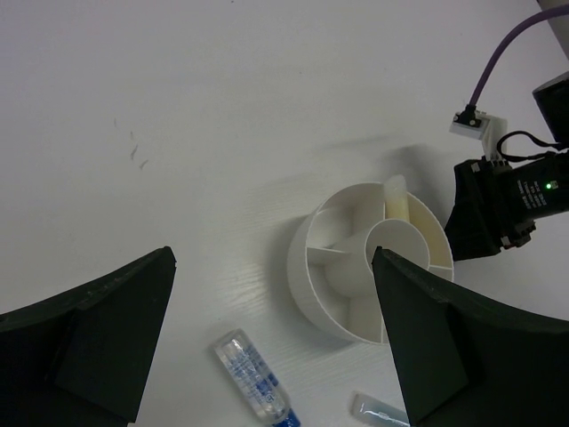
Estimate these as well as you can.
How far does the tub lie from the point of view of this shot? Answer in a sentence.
The depth of the tub is 296 mm.
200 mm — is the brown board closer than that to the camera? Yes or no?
I don't see a brown board.
